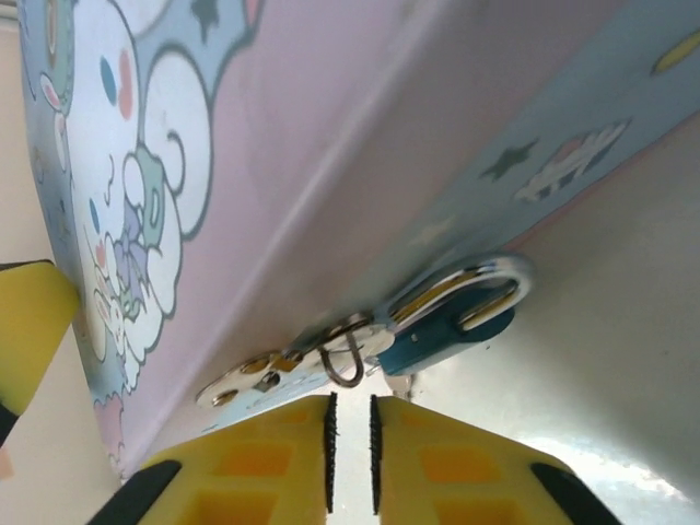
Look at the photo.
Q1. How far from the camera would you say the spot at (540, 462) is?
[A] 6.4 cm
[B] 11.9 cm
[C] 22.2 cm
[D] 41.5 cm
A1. [A] 6.4 cm

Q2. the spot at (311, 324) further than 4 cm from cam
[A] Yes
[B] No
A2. [A] Yes

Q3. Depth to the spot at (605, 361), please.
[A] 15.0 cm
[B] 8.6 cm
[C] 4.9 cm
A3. [B] 8.6 cm

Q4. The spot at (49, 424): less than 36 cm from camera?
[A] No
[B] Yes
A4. [A] No

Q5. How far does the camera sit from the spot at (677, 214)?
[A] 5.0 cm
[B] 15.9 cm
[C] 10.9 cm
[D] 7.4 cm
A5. [D] 7.4 cm

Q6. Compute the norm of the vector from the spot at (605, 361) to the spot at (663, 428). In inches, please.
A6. 0.6 in.

